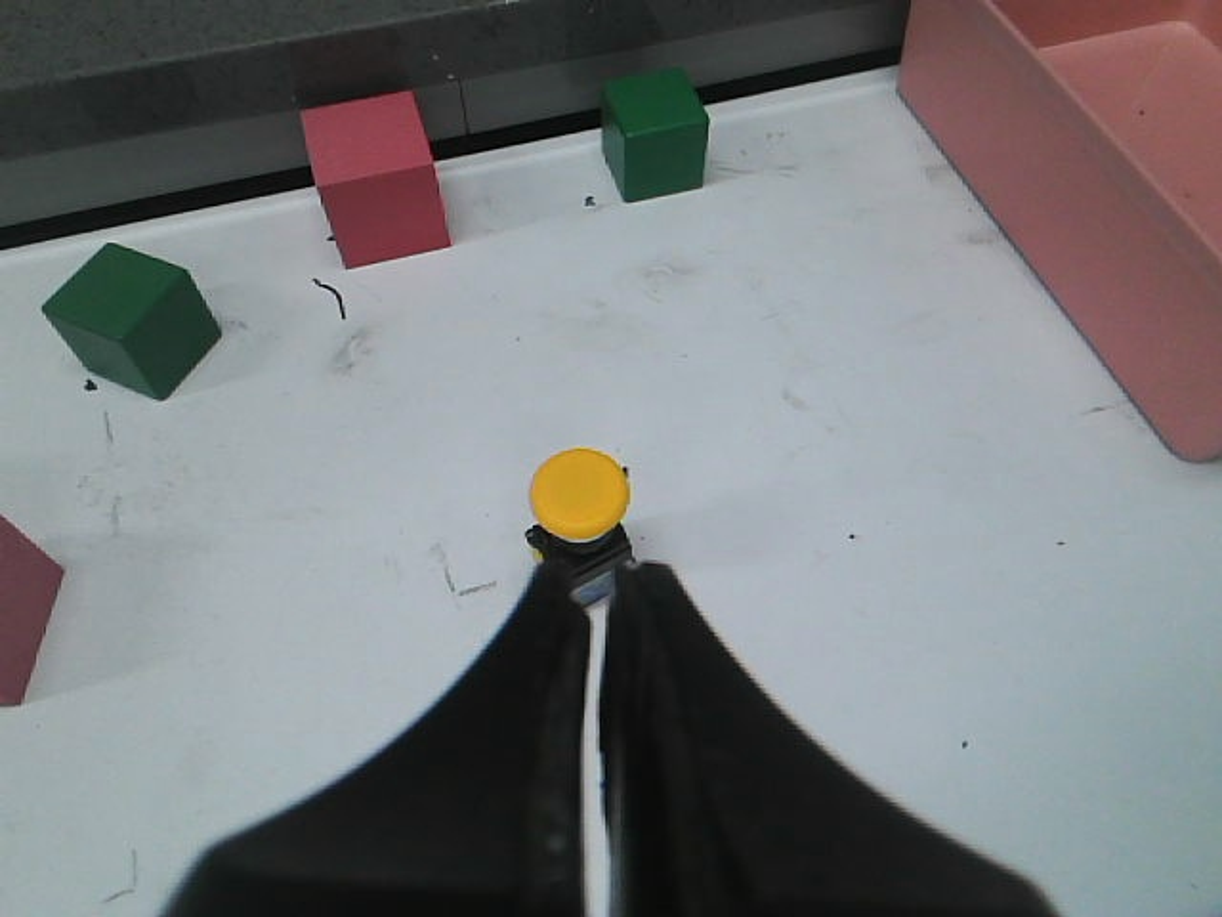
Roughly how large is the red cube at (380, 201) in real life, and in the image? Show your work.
True size ≈ 8.2 cm
Endpoints: (358, 100), (392, 256)
Size in pixels = √((392 - 358)² + (256 - 100)²) = 160 px
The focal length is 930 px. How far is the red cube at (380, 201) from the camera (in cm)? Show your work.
Distance from the camera = focal length · true size / size in pixels = 930 · 8.2 / 160 = 47.7 cm
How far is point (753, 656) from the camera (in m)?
0.387
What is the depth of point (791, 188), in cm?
54.7
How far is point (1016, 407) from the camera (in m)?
0.457
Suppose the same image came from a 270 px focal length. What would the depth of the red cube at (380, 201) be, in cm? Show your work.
Distance from the camera = focal length · true size / size in pixels = 270 · 8.2 / 160 = 13.8 cm
